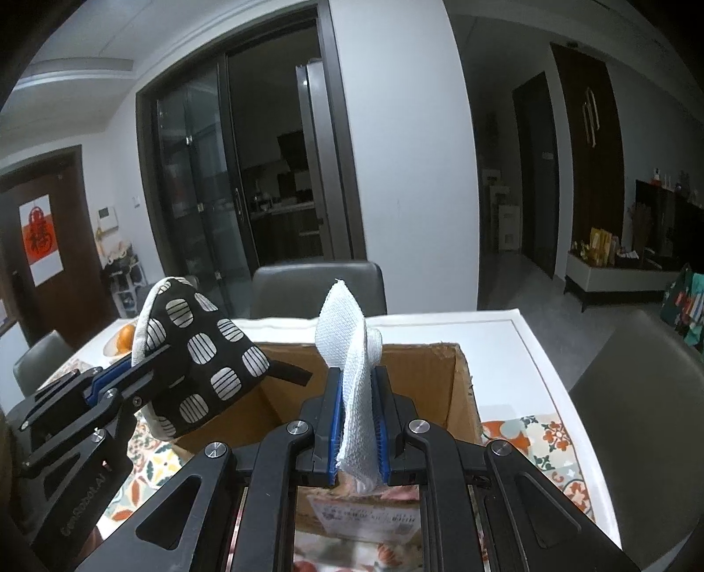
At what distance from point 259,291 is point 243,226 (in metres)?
1.028

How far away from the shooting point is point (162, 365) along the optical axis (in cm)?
10.8

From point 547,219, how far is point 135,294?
3834 millimetres

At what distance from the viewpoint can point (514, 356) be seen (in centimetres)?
40.1

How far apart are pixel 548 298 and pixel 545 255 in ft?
2.423

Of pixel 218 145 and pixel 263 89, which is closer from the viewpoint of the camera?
pixel 218 145

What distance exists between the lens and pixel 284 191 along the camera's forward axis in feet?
11.299

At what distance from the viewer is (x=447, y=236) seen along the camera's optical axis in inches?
49.28

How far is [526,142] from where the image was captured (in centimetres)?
221.7

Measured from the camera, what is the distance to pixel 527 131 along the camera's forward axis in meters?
2.100

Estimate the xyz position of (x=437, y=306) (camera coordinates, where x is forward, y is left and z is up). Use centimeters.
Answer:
(143.4, -44.2, -1.8)

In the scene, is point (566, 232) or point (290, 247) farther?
point (290, 247)

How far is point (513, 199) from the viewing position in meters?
2.836

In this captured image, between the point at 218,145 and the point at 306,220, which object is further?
the point at 306,220

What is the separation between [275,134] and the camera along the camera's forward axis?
296.0 centimetres

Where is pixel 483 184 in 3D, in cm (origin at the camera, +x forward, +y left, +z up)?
(302.8, -167.3, 155.9)

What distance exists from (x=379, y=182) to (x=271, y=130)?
107.84 inches

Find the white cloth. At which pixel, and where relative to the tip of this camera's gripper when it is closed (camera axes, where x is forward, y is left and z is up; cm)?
(352, 352), offset (-2.4, 0.2, 1.7)

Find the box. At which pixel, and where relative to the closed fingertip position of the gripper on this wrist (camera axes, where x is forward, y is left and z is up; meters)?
(440, 383), offset (0.118, -0.081, -0.041)
